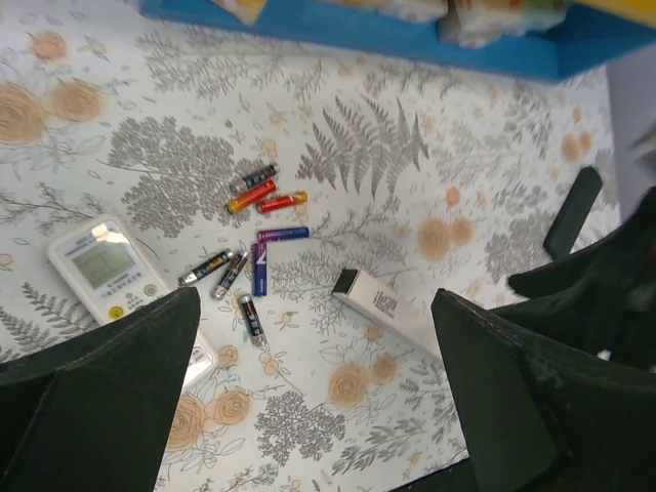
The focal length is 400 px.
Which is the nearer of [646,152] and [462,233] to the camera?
[646,152]

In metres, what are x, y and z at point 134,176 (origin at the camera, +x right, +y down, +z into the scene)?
(-0.134, -0.053, 0.289)

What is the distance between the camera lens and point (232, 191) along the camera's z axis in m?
0.32

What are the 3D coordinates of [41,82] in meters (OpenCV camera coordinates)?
(-0.186, -0.112, 0.265)

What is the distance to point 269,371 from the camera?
1.078 ft

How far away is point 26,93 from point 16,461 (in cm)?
28.0

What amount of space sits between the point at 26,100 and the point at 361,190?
264mm

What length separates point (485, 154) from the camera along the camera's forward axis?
1.510ft

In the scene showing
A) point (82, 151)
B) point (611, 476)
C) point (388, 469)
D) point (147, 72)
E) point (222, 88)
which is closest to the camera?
point (611, 476)

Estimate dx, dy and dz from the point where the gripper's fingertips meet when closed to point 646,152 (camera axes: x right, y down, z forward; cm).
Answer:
(13.6, -5.8, 1.4)

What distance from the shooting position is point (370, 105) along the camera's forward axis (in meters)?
0.39

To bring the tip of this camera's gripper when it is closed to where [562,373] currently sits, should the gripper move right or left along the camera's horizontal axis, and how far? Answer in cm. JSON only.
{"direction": "right", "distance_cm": 4.6}

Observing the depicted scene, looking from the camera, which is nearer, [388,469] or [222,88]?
[222,88]

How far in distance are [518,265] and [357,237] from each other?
229 mm

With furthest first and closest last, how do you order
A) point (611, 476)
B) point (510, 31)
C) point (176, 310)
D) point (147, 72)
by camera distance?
point (510, 31), point (147, 72), point (176, 310), point (611, 476)

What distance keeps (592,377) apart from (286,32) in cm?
35.0

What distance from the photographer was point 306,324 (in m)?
0.35

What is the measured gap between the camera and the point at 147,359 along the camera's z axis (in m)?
0.11

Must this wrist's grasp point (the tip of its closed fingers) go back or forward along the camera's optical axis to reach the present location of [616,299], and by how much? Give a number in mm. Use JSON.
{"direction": "forward", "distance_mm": 39}

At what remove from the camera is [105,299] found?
0.26 meters

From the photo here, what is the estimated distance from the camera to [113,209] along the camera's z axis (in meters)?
0.28

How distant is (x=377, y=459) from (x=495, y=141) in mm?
370

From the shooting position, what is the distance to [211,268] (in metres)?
0.30

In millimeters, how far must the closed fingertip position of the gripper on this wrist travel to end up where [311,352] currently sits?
209

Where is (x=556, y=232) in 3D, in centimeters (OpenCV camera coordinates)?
(29.8, -2.2, 50.3)

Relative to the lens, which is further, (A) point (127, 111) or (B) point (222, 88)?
(B) point (222, 88)

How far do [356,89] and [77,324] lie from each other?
305mm
